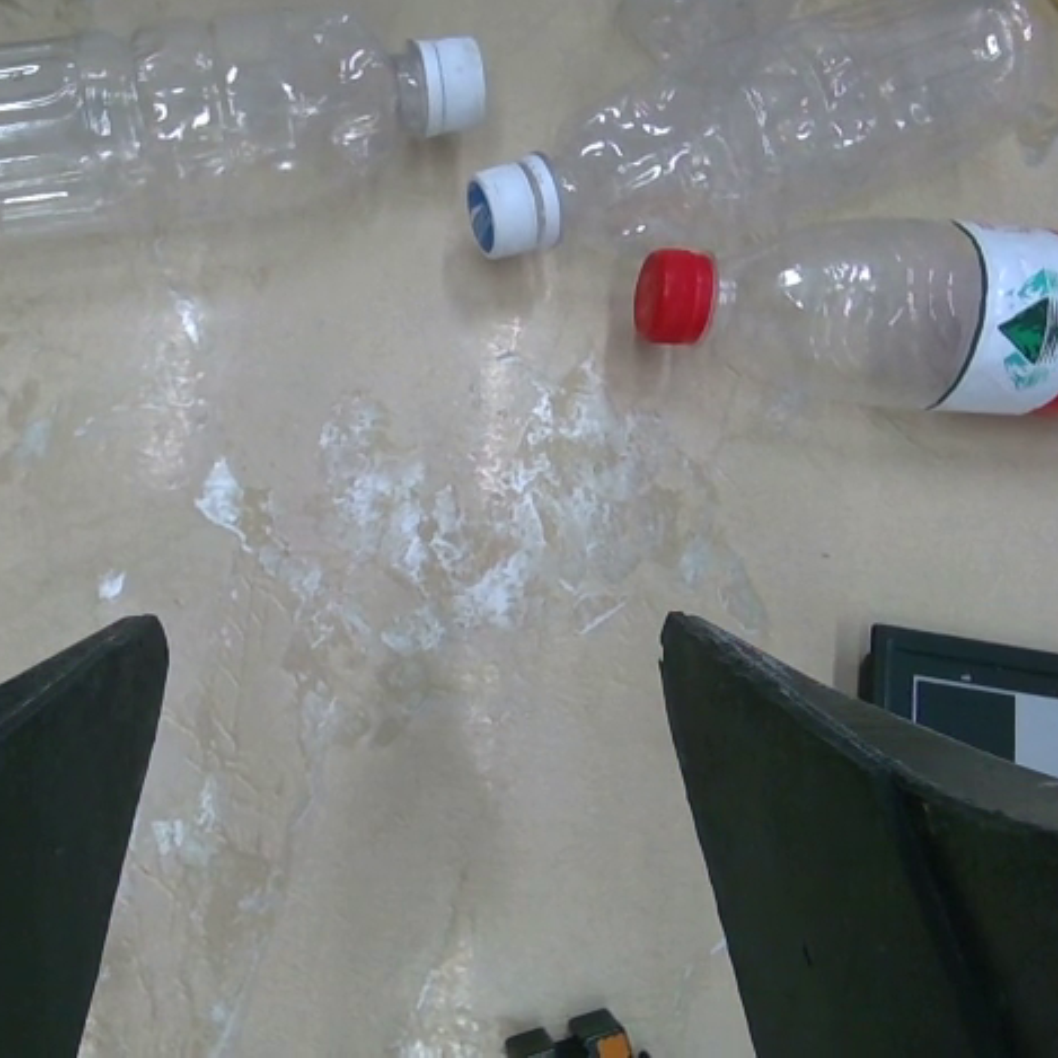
Q: Is it true or false that the white cap at 515,201 lies on the side of the red-labelled bottle at 921,314 opposite the left?
A: False.
Q: If the image were spun a whole turn in its own plane, would the red-labelled bottle at 921,314 lie to the left or right of the red cap at 668,307?
A: Right.
